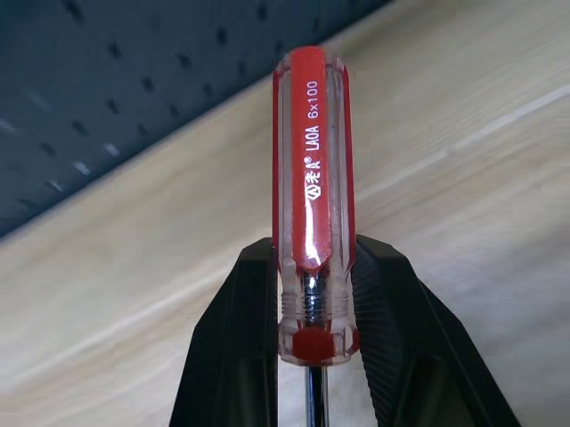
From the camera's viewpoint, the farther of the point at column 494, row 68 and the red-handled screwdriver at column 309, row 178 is the point at column 494, row 68.
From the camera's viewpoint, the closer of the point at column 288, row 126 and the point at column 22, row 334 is the point at column 288, row 126.
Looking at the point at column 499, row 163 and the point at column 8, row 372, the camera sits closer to the point at column 499, row 163.
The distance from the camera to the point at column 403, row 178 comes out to 0.16m.
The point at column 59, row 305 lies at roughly 0.21m from the camera.
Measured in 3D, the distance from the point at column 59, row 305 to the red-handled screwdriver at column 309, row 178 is 0.19m.
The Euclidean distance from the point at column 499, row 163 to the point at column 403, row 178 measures 0.04m.
